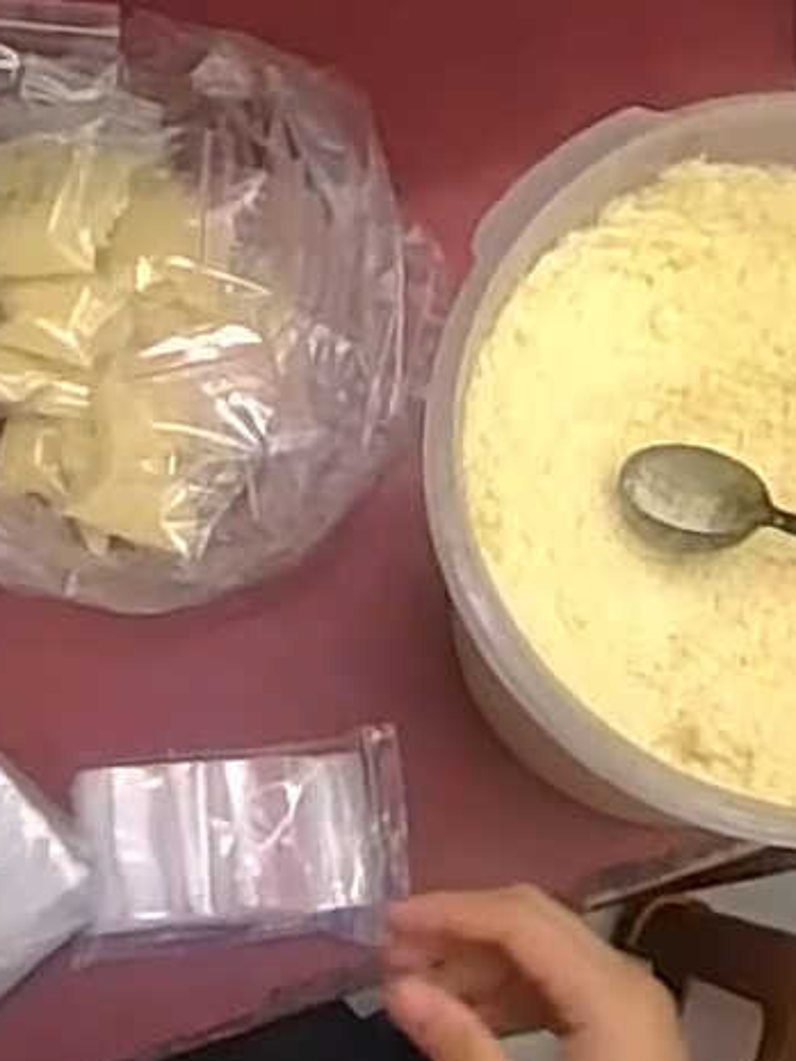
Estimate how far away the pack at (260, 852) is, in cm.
65.1
